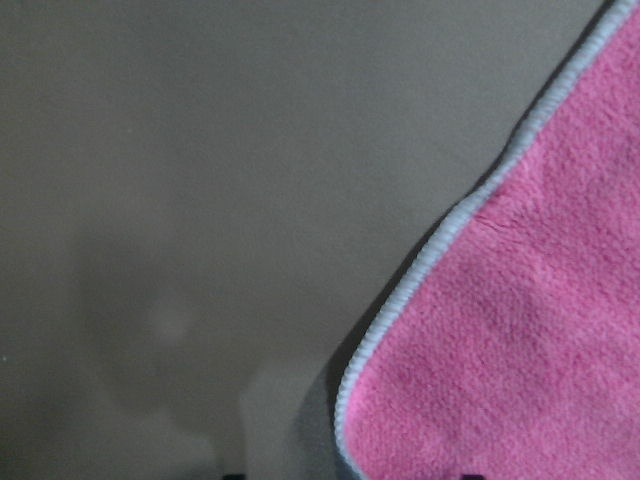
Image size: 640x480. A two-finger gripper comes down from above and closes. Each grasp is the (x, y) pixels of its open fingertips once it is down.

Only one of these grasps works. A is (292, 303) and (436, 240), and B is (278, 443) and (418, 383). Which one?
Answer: B

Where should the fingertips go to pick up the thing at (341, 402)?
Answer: [[272, 386], [410, 438]]

